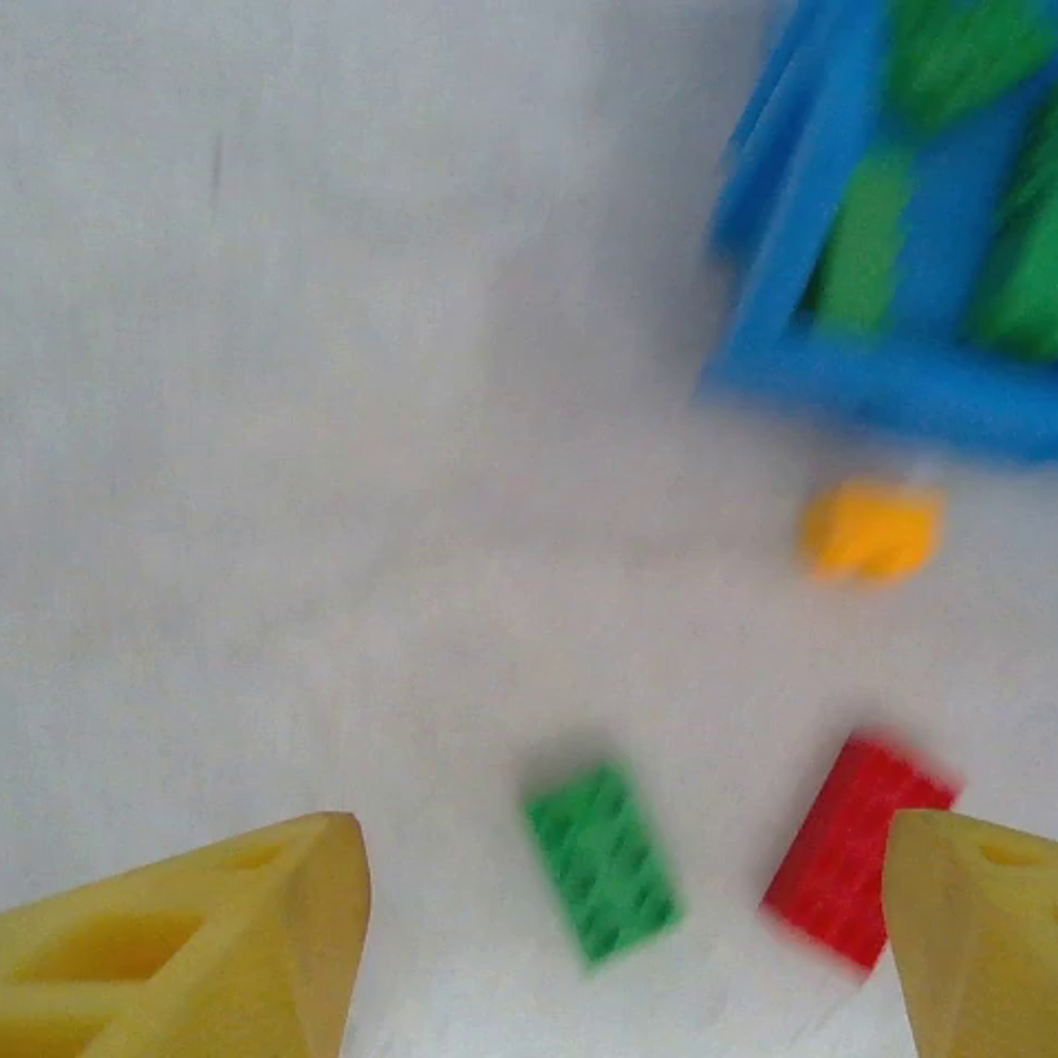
Prompt: distance from camera to the small green studded plastic brick at 594,838 (cm)?
Response: 24.0

Prompt: To pick up the small green studded plastic brick at 594,838, how wide is it across (cm)?
Response: 3.0

Prompt: What's the span of the small green studded plastic brick at 594,838 along its longest direction (cm)?
Response: 4.7

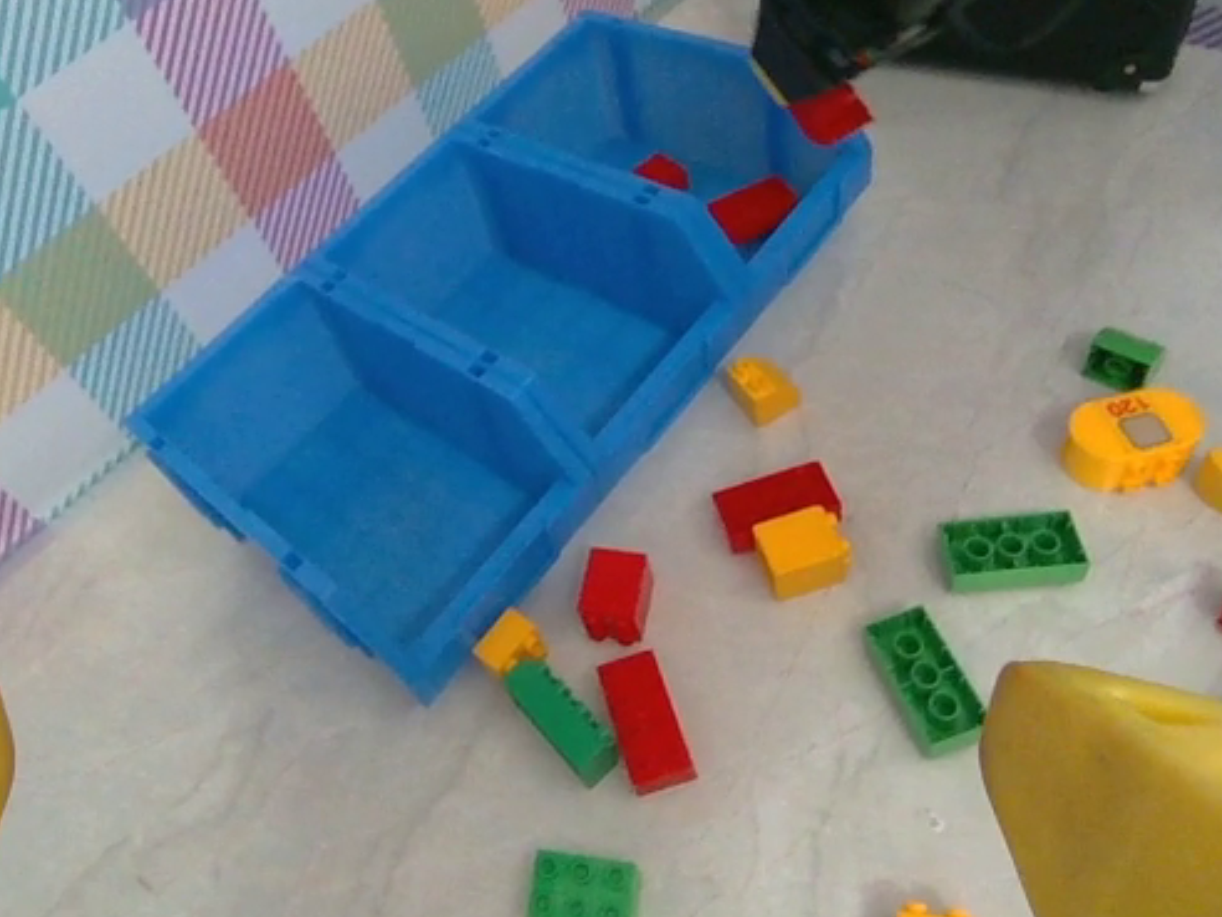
Prompt: distance from camera to the red lego at 639,707 (cm)?
Response: 49.2

Prompt: To pick up the green brick at 937,702, how wide is it across (cm)?
Response: 3.5

Prompt: What's the span of the green brick at 937,702 along its longest direction (cm)?
Response: 6.5

